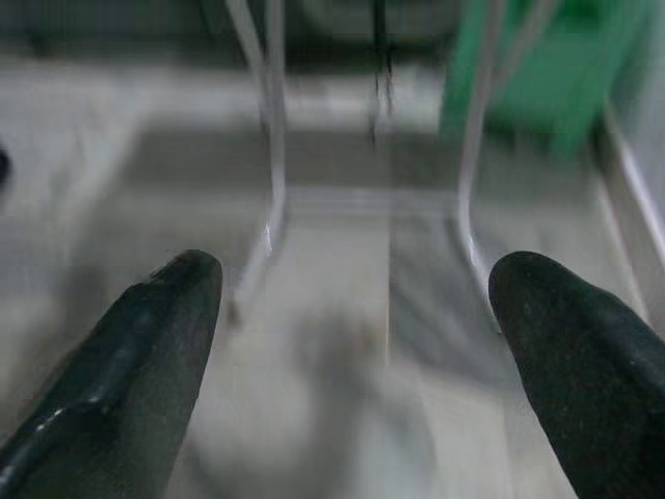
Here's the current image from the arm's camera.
(1) Order the surface at (372, 200) and the surface at (192, 467) by distance to the camera: which is closest?
a. the surface at (192, 467)
b. the surface at (372, 200)
Solution: a. the surface at (192, 467)
(2) Based on this photo, what's the distance between the surface at (506, 70) and the surface at (272, 432)?
a. 293.3 centimetres
b. 143.8 centimetres
c. 70.5 centimetres
Solution: c. 70.5 centimetres
(3) Between the surface at (557, 110) and the surface at (361, 277), what's closest to the camera?
a. the surface at (361, 277)
b. the surface at (557, 110)
Solution: a. the surface at (361, 277)
